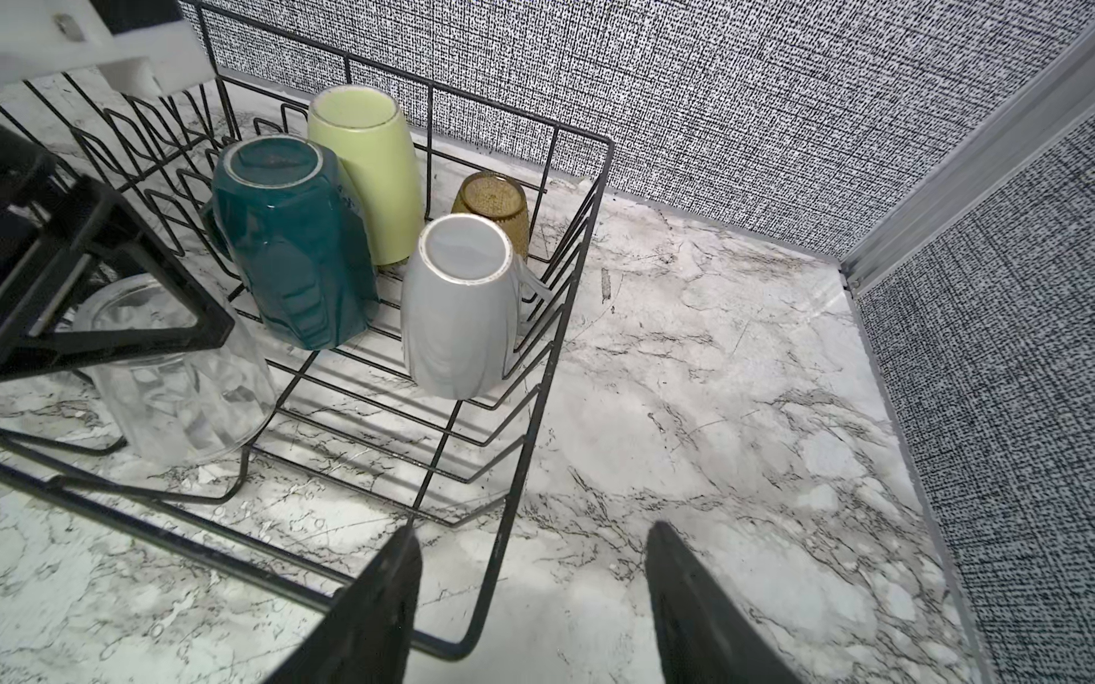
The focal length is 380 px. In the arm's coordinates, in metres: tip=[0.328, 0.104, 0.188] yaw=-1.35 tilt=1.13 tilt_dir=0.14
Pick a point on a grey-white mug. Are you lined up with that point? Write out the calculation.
Grey-white mug: at (457, 314)
Where the gripper would land if lowered vertically: (500, 579)
Offset right in the picture ≈ -0.027 m
Offset up in the picture ≈ 0.116 m
Picture right, in the arm's axes = (cos(yaw), sin(yaw)) = (cos(-1.35), sin(-1.35)) = (0.219, -0.976)
Picture up, in the arm's axes = (-sin(yaw), cos(yaw)) = (0.976, 0.219)
Move = offset right × picture right + offset up × picture up = -0.027 × (0.219, -0.976) + 0.116 × (0.976, 0.219) = (0.107, 0.052) m
Target = tip + move = (0.328, 0.104) + (0.107, 0.052) = (0.435, 0.156) m
Length of the move = √(0.107² + 0.052²) = 0.119 m
Lined up (within 0.02 m)? 0.119 ≥ 0.02, so no
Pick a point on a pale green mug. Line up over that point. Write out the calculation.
Pale green mug: at (366, 171)
Where the gripper would land if lowered vertically: (500, 579)
Offset right in the picture ≈ -0.101 m
Offset up in the picture ≈ 0.227 m
Picture right, in the arm's axes = (cos(yaw), sin(yaw)) = (cos(-1.35), sin(-1.35)) = (0.219, -0.976)
Picture up, in the arm's axes = (-sin(yaw), cos(yaw)) = (0.976, 0.219)
Move = offset right × picture right + offset up × picture up = -0.101 × (0.219, -0.976) + 0.227 × (0.976, 0.219) = (0.199, 0.148) m
Target = tip + move = (0.328, 0.104) + (0.199, 0.148) = (0.527, 0.252) m
Length of the move = √(0.199² + 0.148²) = 0.248 m
Lined up before the move (within 0.02 m)? 0.248 ≥ 0.02, so no
